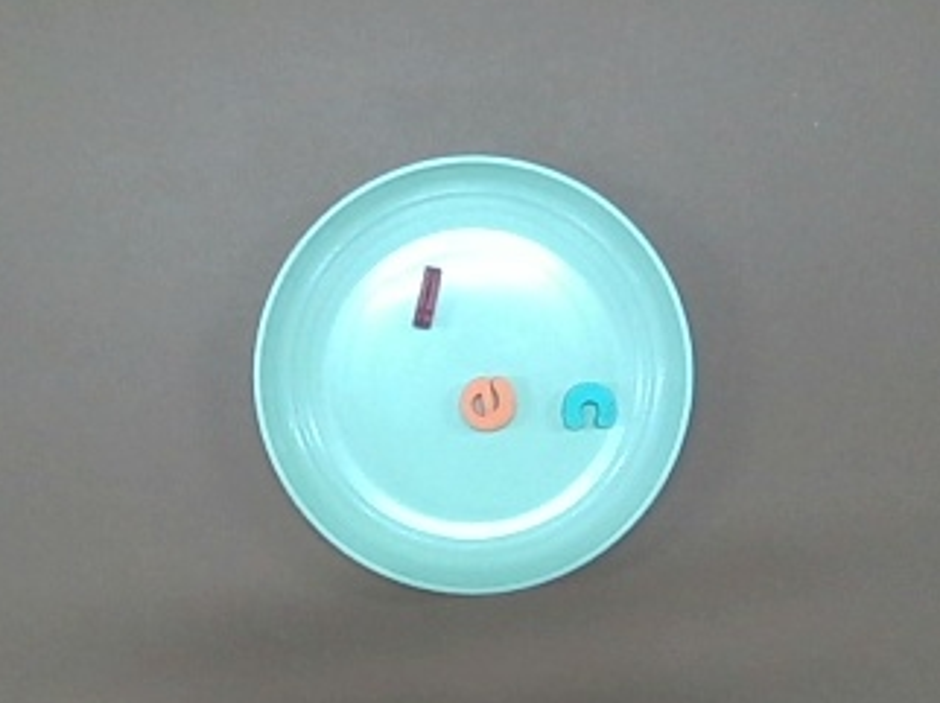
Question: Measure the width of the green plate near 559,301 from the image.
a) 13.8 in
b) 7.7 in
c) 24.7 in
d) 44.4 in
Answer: b) 7.7 in

